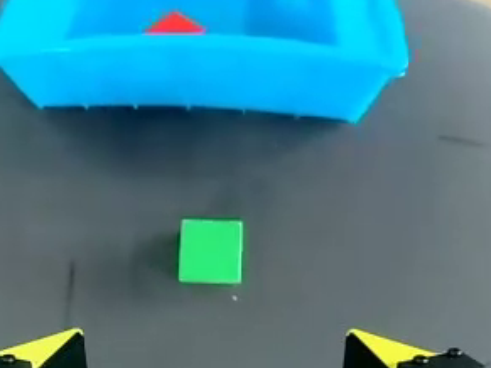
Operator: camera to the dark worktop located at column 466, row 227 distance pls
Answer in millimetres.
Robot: It's about 202 millimetres away.
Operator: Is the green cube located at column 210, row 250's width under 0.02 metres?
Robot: Nope
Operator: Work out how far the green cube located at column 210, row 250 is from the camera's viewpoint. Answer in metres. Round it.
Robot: 0.17 metres or so.
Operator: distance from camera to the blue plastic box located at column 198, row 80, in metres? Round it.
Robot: Somewhere near 0.18 metres.
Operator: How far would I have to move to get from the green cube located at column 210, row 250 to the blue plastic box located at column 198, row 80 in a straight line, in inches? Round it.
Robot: Around 4 inches, point to point.
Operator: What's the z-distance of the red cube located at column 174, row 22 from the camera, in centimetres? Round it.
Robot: Its depth is about 20 centimetres.
